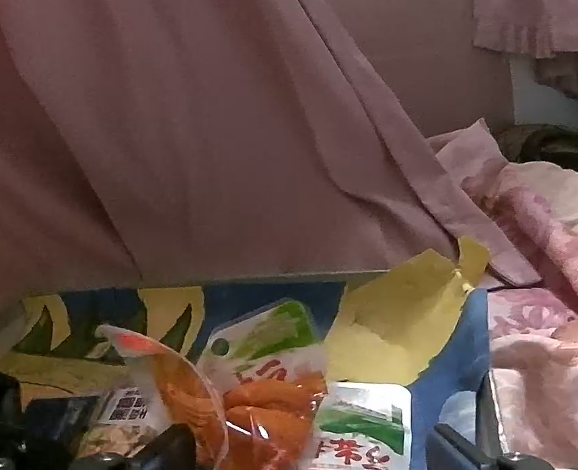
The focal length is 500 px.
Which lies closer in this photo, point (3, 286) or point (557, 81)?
point (3, 286)

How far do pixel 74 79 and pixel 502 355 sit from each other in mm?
408

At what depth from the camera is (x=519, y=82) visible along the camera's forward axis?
63.1cm

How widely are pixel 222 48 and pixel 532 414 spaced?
401 mm

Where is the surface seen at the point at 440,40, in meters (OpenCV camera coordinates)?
(0.188, -0.255, 0.592)

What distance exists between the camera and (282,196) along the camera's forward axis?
47.1 cm

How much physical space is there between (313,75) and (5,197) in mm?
306

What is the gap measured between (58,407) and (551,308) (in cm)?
30.7

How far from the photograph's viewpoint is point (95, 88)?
42.9 cm

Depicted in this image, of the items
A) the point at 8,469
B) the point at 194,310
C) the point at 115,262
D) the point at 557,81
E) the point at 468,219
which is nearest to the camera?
the point at 8,469

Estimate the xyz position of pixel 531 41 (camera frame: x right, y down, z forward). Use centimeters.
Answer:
(31.3, -26.8, 57.8)

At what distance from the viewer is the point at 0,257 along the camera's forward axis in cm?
42.7

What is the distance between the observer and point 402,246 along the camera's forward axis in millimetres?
406

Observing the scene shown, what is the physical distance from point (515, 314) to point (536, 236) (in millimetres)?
74

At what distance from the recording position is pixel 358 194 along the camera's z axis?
1.471 feet

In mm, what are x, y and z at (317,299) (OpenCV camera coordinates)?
(18, 41, 320)

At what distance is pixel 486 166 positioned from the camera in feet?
1.371

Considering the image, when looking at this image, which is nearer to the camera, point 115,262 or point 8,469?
point 8,469

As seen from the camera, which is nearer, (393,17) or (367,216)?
(367,216)

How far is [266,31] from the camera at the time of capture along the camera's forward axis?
1.356 ft

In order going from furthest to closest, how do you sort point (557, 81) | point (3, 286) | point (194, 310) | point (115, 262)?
point (557, 81) → point (115, 262) → point (3, 286) → point (194, 310)

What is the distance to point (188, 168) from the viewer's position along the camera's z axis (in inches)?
18.78

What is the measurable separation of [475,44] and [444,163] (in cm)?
27.3
